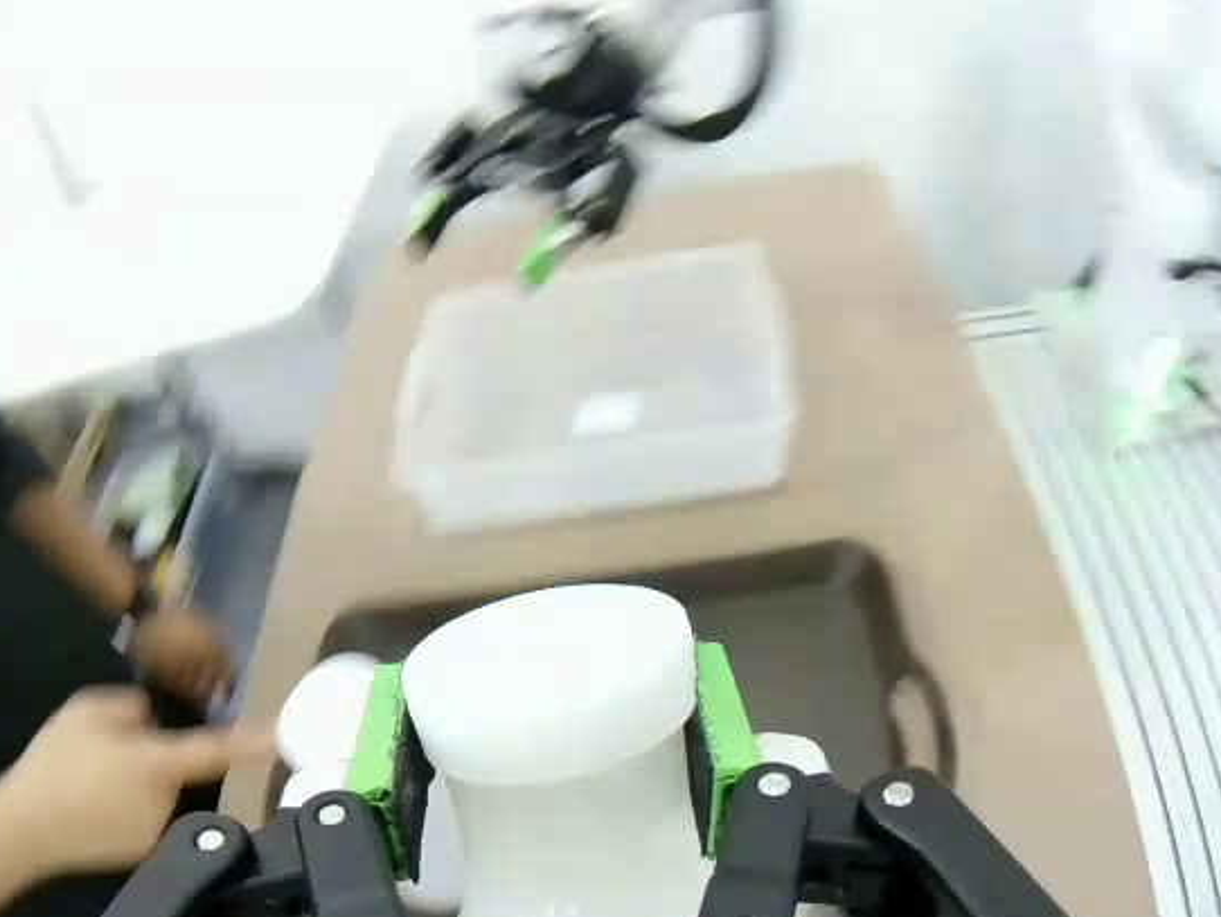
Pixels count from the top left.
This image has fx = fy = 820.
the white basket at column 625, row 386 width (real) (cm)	30
